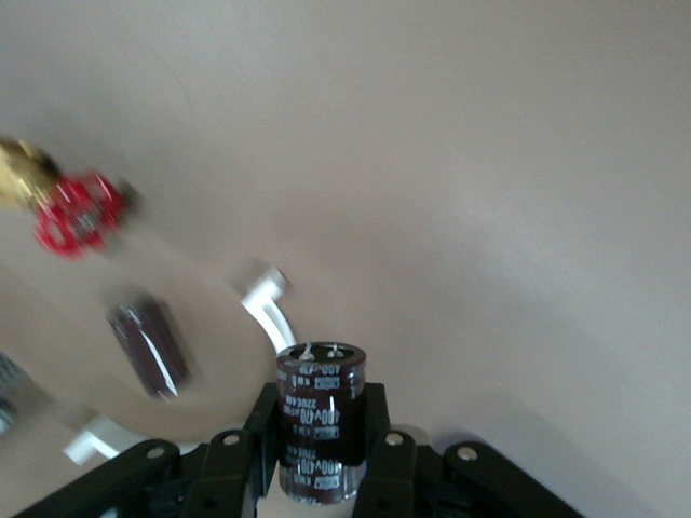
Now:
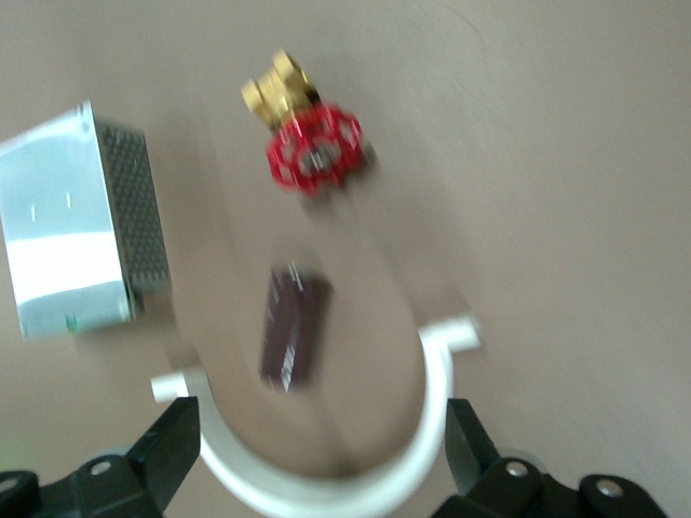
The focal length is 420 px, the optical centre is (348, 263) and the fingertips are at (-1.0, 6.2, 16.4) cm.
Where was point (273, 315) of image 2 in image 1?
[131, 350]
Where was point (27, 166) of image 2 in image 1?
out of view
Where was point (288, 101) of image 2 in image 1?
[26, 181]
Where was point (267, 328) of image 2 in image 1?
[133, 361]
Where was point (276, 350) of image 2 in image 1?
[151, 370]
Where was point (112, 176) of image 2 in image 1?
out of view
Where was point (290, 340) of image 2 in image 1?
[156, 357]
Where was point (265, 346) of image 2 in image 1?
[140, 374]
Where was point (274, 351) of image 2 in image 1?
[150, 372]
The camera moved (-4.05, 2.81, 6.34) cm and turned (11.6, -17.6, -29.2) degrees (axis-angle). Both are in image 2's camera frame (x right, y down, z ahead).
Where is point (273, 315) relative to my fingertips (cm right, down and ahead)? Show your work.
Same point in image 1: (131, 350)
Lens distortion: small, but there's too little parallax to triangulate reliably
Depth: about 23.1 cm
Right of the camera = (x - centre x) * depth / focal length = (273 - 348) * 23.1 / 420 = -4.1 cm
Down from the camera = (y - centre y) * depth / focal length = (315 - 263) * 23.1 / 420 = 2.9 cm
Offset = (right, down, depth) - fingertips = (-4.1, 2.9, 23.1) - (-1.0, 6.2, 16.4) = (-3.1, -3.3, 6.7) cm
Between the fingers? no
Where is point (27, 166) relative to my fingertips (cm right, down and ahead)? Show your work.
Same point in image 1: out of view, so can't triangulate
Depth: about 26.8 cm
Right of the camera: about -20.8 cm
Down from the camera: about -6.3 cm
Offset = (right, down, depth) - fingertips = (-20.8, -6.3, 26.8) - (-1.0, 6.2, 16.4) = (-19.8, -12.5, 10.4) cm
Between the fingers? no
